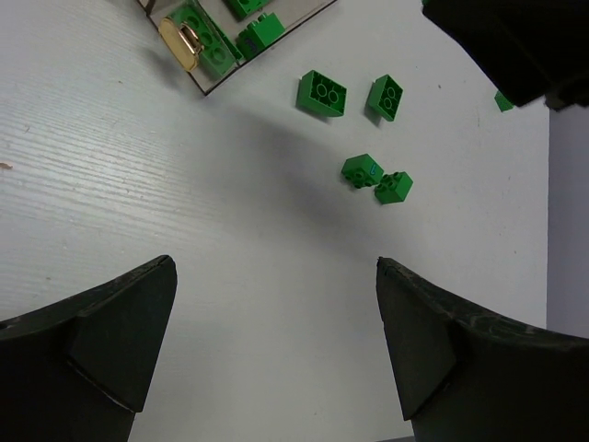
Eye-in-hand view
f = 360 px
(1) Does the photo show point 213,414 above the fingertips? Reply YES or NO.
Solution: NO.
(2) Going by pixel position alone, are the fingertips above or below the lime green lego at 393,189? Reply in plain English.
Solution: The fingertips appear below the lime green lego at 393,189 in the 2D image.
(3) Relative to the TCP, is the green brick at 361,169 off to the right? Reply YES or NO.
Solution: YES
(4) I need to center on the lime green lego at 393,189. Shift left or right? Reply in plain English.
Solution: To reach the lime green lego at 393,189, the hand has to go right.
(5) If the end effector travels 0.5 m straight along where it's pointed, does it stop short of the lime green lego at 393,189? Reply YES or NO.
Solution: NO
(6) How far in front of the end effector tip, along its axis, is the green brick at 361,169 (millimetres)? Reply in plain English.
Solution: For the fingertips to be even with the green brick at 361,169, the arm must advance 208 mm.
